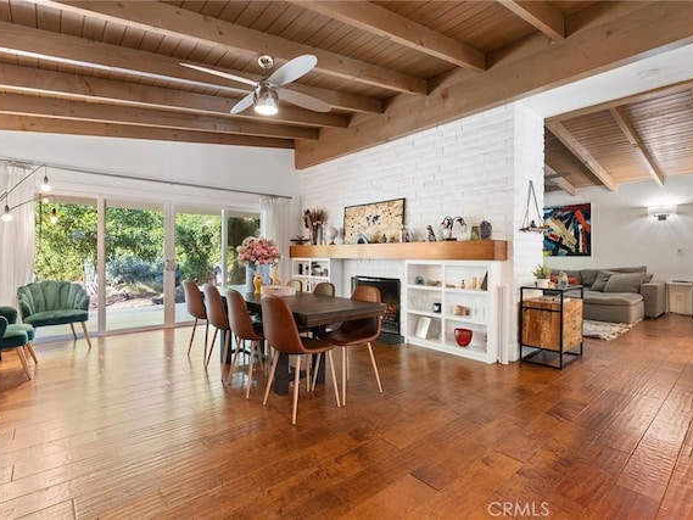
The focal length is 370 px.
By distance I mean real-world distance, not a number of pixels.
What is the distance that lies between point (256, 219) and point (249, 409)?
4.35 metres

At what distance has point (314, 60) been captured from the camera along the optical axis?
2.25m

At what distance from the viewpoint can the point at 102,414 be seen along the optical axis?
2.60 meters

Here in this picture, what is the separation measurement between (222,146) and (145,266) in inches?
87.2

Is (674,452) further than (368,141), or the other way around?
(368,141)

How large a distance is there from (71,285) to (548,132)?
6.82 meters

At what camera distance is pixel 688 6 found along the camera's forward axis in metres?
2.63

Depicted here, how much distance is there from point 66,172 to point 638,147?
825 centimetres

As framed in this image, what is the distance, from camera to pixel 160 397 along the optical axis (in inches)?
115

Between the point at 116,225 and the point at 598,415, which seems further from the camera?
the point at 116,225

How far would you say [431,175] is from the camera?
4.69 meters

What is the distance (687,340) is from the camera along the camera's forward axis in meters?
4.97

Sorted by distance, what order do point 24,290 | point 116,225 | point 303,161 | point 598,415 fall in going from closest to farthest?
1. point 598,415
2. point 24,290
3. point 116,225
4. point 303,161

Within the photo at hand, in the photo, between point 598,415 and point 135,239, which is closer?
point 598,415

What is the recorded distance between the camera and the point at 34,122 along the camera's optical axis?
4501 mm

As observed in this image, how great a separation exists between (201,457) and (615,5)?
14.1ft

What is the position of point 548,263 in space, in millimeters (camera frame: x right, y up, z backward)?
(4891, -87, -9100)

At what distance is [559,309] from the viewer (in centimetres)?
376

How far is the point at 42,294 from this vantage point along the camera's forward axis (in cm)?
429

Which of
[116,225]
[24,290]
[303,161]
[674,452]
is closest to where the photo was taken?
[674,452]

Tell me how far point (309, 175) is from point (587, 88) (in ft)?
14.2

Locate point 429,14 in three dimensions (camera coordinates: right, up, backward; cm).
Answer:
(65, 195, -295)

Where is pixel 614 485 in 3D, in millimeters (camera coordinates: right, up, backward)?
(1333, -1124, -1879)
